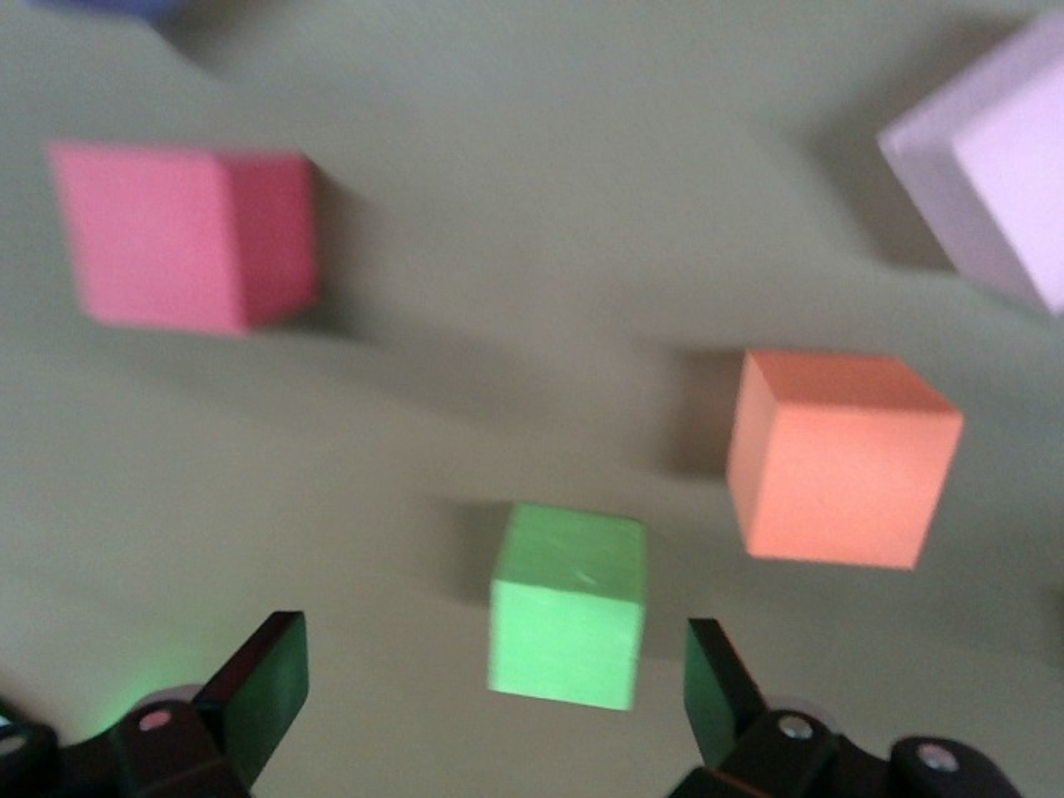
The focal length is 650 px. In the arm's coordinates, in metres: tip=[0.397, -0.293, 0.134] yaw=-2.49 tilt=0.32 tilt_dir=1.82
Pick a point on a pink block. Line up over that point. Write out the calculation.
Pink block: at (190, 240)
Where the gripper would land: (552, 428)
Offset right in the image: about -0.115 m
Offset up in the image: about 0.093 m
Image right, in the arm's axes = (cos(yaw), sin(yaw)) = (cos(-2.49), sin(-2.49)) = (-0.795, -0.606)
Image up, in the arm's axes = (-sin(yaw), cos(yaw)) = (0.606, -0.795)
Move = offset right * image right + offset up * image up = -0.115 * (-0.795, -0.606) + 0.093 * (0.606, -0.795) = (0.148, -0.004) m
New position = tip + move = (0.397, -0.293) + (0.148, -0.004) = (0.545, -0.297) m
Length of the move = sqrt(0.148^2 + (-0.004)^2) = 0.148 m
Lined up already (within 0.02 m)? 0.148 >= 0.02, so no
